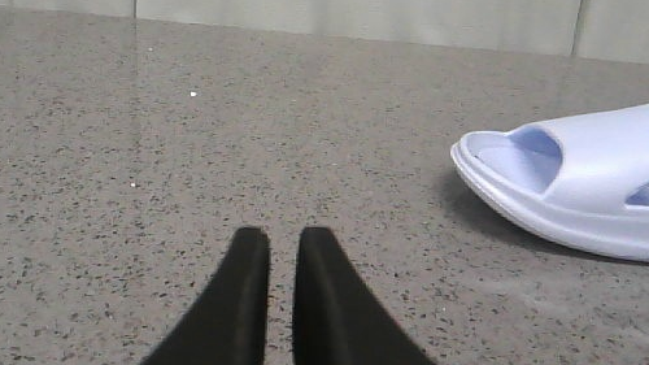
How far does the hand need to go straight ahead to be even with the slipper at column 599, row 182?
(A) 248 mm
(B) 585 mm
(C) 381 mm
(D) 161 mm
(D)
How far should the hand move laterally to line up with the slipper at column 599, row 182?
(A) right by 145 mm
(B) left by 145 mm
(A)
